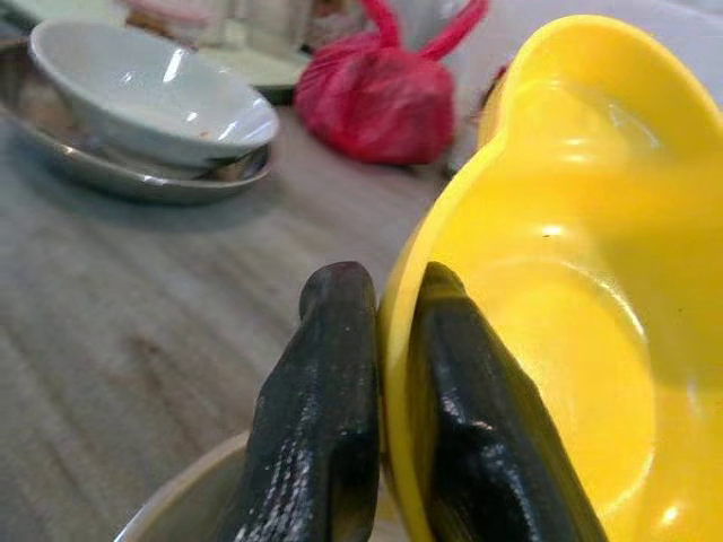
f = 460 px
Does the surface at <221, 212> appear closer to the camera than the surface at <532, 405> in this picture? No
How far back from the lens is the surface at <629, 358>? ~147 millimeters
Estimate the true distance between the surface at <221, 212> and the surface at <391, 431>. ~265 millimeters
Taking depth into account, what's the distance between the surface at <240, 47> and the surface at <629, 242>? ~569 millimeters
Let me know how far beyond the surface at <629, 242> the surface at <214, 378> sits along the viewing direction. ~46 millimeters
